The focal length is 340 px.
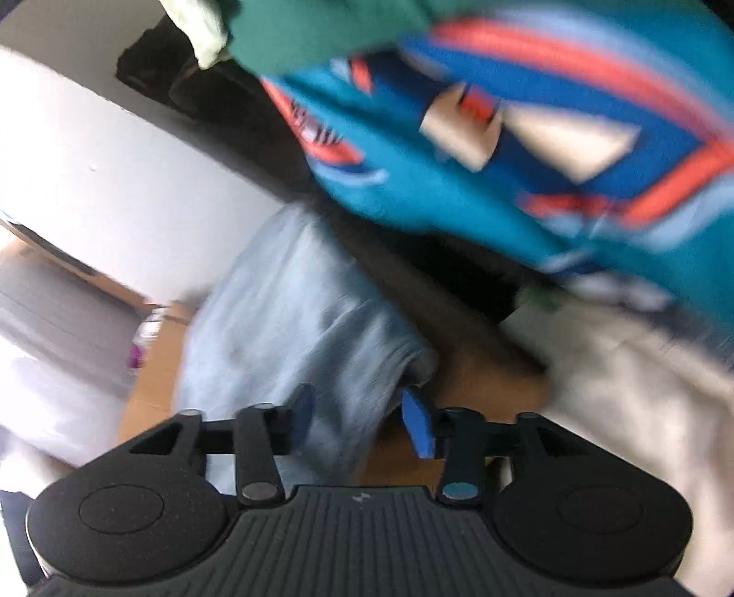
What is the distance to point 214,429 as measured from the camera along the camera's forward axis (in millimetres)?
76

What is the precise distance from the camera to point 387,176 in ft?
0.658

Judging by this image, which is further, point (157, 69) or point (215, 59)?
point (157, 69)

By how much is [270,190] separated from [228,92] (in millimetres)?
247

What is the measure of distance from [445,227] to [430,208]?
1.06 inches

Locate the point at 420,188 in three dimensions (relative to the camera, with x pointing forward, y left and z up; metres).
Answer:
(0.189, -0.031, 0.073)

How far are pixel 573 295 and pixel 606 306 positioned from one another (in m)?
0.030

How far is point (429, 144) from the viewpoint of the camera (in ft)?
0.526

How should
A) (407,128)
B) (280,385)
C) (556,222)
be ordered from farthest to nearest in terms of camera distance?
(280,385) > (407,128) > (556,222)

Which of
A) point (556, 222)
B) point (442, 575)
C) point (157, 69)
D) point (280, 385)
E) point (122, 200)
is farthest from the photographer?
point (157, 69)

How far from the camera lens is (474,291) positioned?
29.2 centimetres

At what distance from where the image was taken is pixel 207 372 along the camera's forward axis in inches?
11.69

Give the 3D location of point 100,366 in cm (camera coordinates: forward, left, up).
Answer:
(60.2, 62.0, -12.3)

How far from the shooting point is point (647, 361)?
6.29 inches

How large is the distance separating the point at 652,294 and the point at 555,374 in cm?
8.6

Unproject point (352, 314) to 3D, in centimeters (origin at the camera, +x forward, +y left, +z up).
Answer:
(19.1, 0.9, -0.1)

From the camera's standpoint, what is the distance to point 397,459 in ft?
0.654

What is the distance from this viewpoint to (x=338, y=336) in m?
0.184

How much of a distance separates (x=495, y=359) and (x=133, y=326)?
0.862 metres

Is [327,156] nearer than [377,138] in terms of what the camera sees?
No

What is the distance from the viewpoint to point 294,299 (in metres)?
0.257

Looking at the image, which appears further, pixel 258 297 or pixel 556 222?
pixel 258 297

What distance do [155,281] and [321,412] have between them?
415 millimetres
